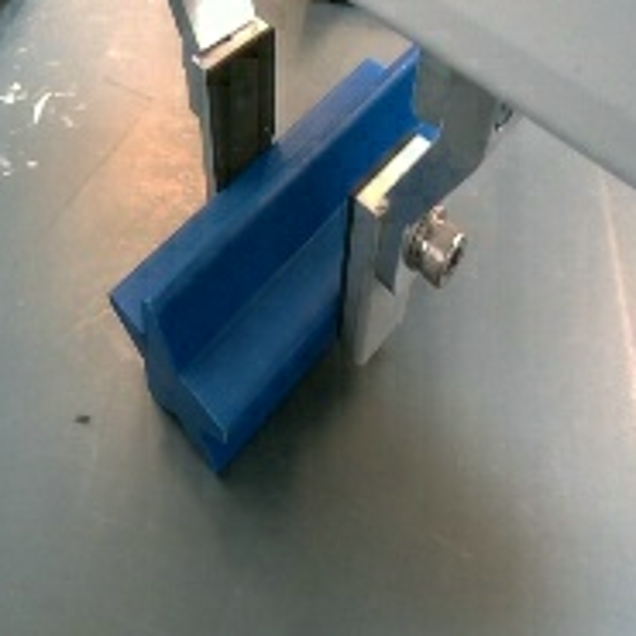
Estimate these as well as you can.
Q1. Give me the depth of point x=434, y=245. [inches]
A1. 4.8 inches

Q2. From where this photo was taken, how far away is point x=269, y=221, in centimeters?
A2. 14.4 centimeters

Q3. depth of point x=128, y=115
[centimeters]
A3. 20.3 centimeters

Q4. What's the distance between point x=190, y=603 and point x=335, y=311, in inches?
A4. 2.6 inches

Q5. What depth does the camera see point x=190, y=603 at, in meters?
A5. 0.120 meters

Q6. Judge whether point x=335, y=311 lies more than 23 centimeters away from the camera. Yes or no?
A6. no

